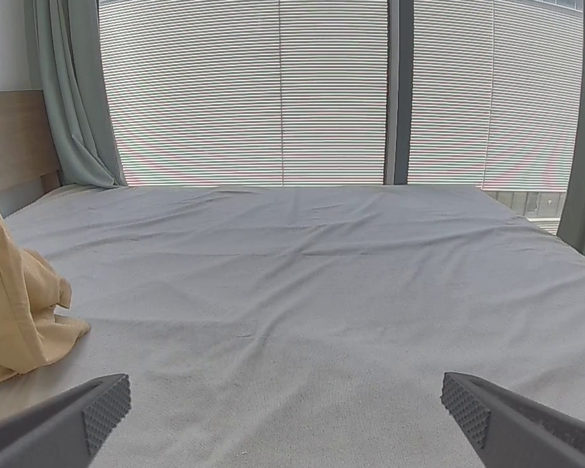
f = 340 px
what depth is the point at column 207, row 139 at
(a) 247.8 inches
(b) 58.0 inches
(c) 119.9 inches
b
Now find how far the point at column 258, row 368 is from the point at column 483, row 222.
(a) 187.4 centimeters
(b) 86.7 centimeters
b
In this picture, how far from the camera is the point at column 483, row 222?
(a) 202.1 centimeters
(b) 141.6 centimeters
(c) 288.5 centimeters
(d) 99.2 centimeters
d
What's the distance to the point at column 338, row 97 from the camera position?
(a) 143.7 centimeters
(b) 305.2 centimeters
a
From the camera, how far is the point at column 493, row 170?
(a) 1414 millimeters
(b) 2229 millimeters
a
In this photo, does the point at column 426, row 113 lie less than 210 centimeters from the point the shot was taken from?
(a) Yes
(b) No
a
